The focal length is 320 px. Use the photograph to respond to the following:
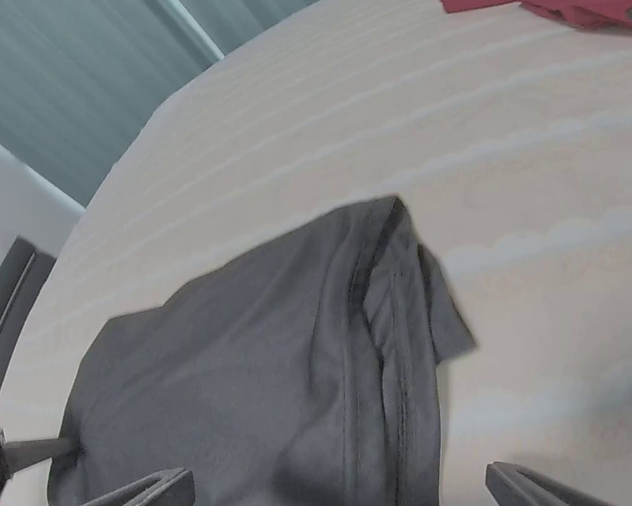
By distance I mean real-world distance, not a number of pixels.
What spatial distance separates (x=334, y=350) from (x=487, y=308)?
0.073 meters

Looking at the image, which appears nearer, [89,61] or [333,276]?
[333,276]

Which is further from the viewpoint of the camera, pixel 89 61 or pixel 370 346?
pixel 89 61

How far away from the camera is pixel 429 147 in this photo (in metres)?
0.217

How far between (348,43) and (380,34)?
59mm

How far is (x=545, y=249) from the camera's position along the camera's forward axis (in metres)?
0.133

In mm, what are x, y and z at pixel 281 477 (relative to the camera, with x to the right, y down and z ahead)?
(-16, 96, 118)

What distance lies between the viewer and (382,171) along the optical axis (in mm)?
227

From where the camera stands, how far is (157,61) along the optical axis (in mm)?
1409

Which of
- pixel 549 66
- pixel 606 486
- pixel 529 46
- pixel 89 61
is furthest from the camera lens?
pixel 89 61

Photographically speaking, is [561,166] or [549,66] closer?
[561,166]

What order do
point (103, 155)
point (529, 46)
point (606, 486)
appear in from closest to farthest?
point (606, 486) < point (529, 46) < point (103, 155)

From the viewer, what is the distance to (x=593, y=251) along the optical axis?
11.9cm

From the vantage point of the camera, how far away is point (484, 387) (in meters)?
0.112

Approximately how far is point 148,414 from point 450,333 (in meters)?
0.193

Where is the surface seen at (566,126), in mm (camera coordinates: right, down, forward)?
(155, -86, 167)

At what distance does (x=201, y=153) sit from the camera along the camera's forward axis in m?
0.489

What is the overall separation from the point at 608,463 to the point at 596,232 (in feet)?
0.338

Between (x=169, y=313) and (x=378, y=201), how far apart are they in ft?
0.558

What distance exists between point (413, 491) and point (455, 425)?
3.1 centimetres

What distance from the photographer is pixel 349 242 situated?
0.174 m

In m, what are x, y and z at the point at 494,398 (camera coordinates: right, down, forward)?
(0.071, 0.055, 0.107)

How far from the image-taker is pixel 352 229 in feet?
0.584
